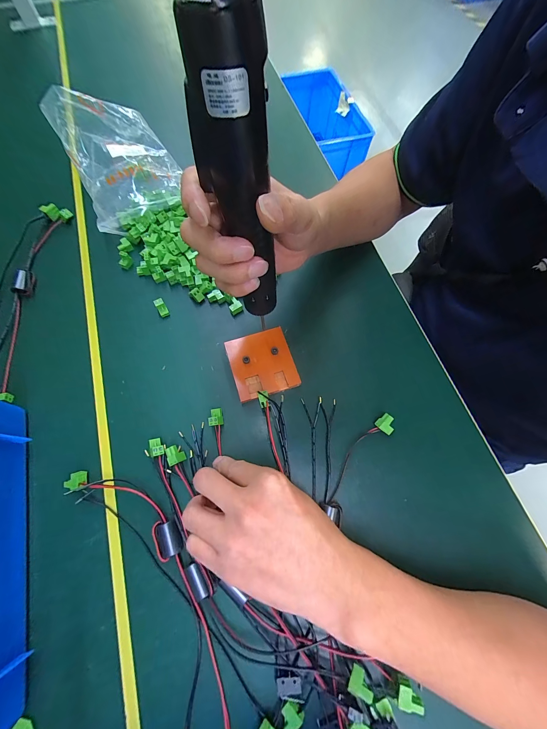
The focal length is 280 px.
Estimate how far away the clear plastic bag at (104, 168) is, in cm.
40.6
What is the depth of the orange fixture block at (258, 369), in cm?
33.1
